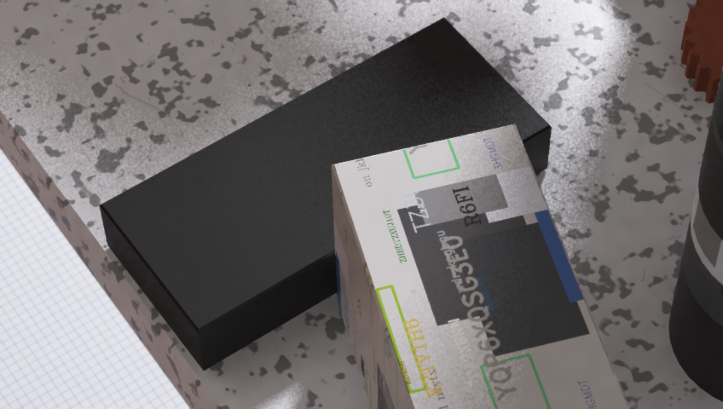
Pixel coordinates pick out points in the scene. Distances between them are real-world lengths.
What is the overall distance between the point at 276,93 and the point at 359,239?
14.6 centimetres

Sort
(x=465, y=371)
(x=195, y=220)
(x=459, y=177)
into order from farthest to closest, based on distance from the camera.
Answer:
(x=195, y=220)
(x=459, y=177)
(x=465, y=371)

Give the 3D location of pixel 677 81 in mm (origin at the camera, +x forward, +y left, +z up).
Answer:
(710, -115, 45)

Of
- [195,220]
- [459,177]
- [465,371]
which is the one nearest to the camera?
[465,371]

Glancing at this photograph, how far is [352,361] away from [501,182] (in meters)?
0.092

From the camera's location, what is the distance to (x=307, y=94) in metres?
0.676

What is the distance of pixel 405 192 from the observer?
585 mm

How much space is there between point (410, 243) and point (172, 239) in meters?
0.102

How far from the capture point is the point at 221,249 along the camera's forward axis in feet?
2.093

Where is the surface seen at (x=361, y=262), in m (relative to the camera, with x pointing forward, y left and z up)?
(0.576, 0.000, -0.017)

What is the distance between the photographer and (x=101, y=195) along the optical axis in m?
0.683

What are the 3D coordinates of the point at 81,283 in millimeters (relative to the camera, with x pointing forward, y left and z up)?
(1719, 248, -70)

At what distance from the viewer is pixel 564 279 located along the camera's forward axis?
566 mm

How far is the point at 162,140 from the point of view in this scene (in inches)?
27.44

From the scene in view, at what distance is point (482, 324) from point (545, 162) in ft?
0.451

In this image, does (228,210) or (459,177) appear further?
(228,210)

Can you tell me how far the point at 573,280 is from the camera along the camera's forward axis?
566mm

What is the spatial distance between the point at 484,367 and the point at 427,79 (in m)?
0.159

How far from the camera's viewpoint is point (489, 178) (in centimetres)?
58.8

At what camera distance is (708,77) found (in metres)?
0.700

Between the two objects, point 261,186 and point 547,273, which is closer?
point 547,273

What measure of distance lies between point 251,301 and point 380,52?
0.113 m
